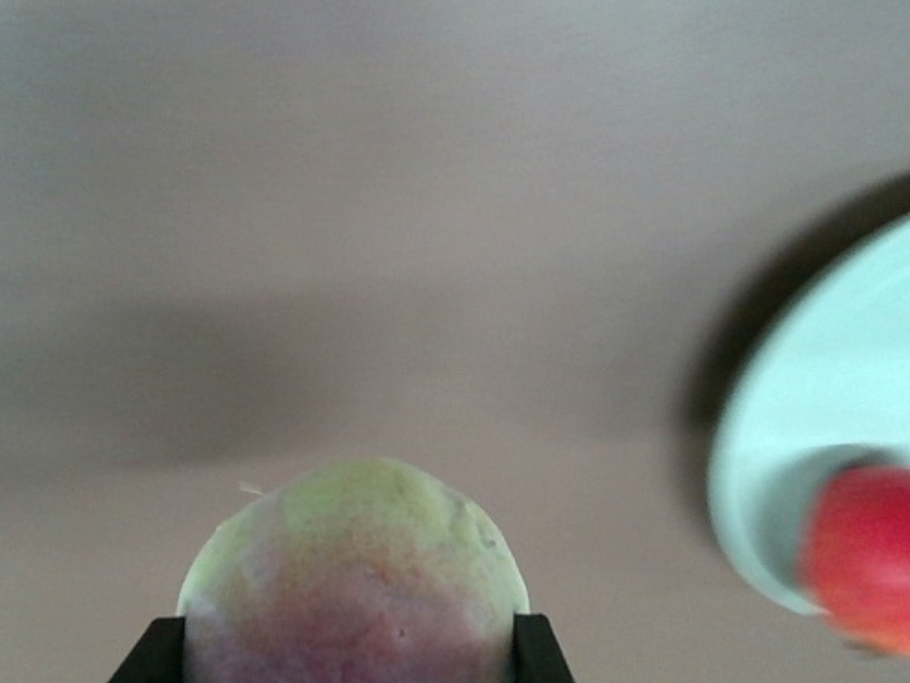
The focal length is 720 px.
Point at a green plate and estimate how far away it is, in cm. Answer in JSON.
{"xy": [853, 412], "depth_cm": 30.6}
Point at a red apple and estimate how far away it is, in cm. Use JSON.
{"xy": [903, 560], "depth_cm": 27.7}
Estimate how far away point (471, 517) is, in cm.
16.5
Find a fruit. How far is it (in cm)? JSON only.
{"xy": [349, 635], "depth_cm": 14.1}
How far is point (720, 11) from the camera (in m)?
0.237
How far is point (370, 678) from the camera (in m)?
0.139
